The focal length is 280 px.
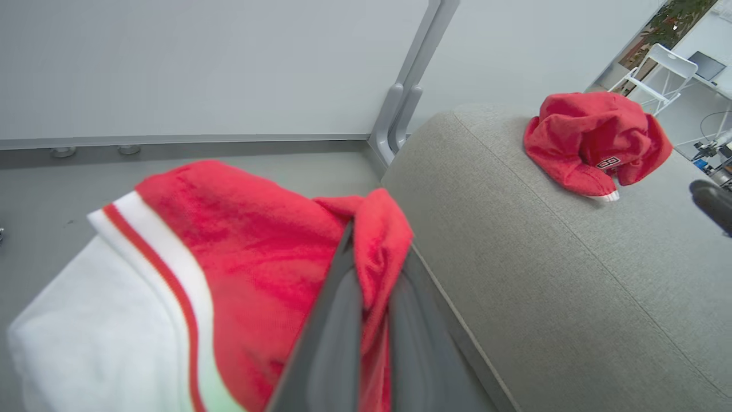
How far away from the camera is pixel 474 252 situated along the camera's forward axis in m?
0.402

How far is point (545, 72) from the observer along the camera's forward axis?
3.124 feet

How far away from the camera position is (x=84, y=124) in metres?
0.443

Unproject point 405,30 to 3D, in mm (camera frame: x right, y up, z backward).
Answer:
(83, 355, -591)

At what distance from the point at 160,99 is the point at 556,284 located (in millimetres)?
661

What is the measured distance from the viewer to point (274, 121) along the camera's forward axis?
0.614 meters

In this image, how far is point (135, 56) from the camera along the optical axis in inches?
16.13

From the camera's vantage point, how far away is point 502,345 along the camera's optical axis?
15.08 inches

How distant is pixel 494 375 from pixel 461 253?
0.608 feet

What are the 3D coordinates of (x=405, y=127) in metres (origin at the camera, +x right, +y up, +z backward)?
(0.112, 0.199, -0.807)

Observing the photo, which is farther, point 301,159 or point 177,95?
point 301,159

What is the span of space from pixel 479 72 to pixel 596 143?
0.538 m

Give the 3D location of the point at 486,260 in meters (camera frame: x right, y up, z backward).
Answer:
(0.168, -0.089, -0.389)

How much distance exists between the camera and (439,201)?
0.445 metres

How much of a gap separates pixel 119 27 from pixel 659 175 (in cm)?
93.2

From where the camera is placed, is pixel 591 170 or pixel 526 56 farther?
pixel 526 56

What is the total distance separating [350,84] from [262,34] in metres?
0.217

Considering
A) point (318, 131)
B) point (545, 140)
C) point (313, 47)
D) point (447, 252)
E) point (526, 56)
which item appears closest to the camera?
point (545, 140)

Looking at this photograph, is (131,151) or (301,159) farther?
(301,159)

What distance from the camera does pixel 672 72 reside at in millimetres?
2394

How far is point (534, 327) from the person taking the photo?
1.132ft

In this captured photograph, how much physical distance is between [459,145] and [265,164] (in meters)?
0.459

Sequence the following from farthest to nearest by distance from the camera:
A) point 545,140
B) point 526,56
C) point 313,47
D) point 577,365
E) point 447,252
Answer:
point 526,56, point 313,47, point 447,252, point 545,140, point 577,365
